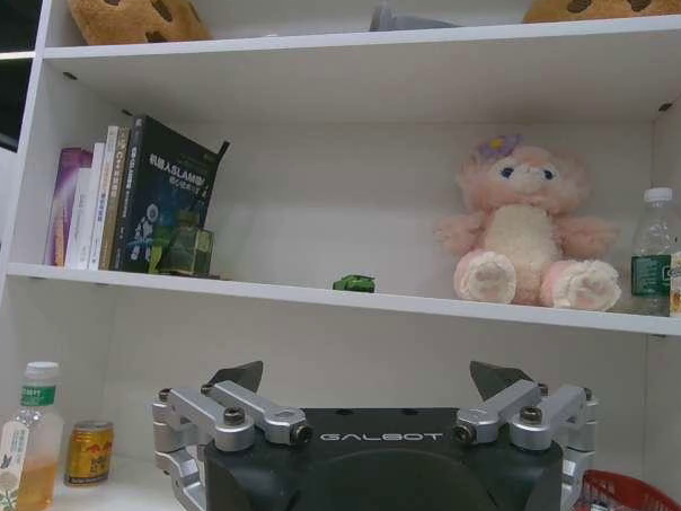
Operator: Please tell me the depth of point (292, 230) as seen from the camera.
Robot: 83.4 cm
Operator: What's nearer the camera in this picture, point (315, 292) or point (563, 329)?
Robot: point (315, 292)
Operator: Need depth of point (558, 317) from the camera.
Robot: 48.9 cm
